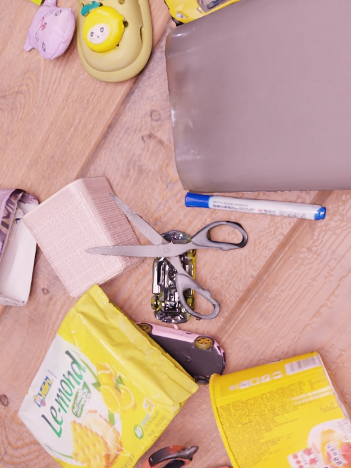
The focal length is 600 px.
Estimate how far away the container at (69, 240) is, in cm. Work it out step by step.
Opposite edges: (59, 190), (111, 279)
Physical size across the line of sight ≈ 11.9 cm
Size in the image = √((111 - 59)² + (279 - 190)²) = 103 px
Depth = focal length · physical size / size in the image = 600 · 11.9 / 103 = 69.3 cm
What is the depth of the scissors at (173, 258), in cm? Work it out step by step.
Opposite edges: (85, 250), (218, 304)
Physical size across the line of sight ≈ 15.3 cm
Size in the image = √((218 - 85)² + (304 - 250)²) = 144 px
Depth = focal length · physical size / size in the image = 600 · 15.3 / 144 = 63.8 cm
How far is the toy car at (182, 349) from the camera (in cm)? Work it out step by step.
Opposite edges: (143, 322), (207, 383)
Physical size across the line of sight ≈ 10.0 cm
Size in the image = √((207 - 143)² + (383 - 322)²) = 88 px
Depth = focal length · physical size / size in the image = 600 · 10.0 / 88 = 68.2 cm
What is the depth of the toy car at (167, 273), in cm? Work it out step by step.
Opposite edges: (176, 229), (171, 323)
Physical size across the line of sight ≈ 10.6 cm
Size in the image = √((176 - 171)² + (323 - 229)²) = 94 px
Depth = focal length · physical size / size in the image = 600 · 10.6 / 94 = 67.7 cm
